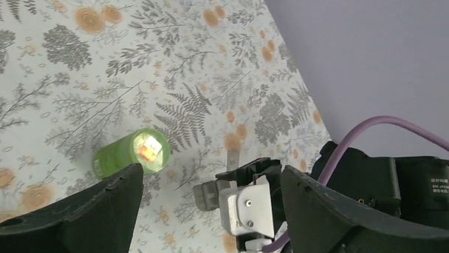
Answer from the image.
Still short of the green pill bottle after the jaws advance 70 mm straight ahead? (Y/N) Y
Give me the side offset to the green pill bottle, measured from the fingertips. Report lengths in millimeters. left 69 mm
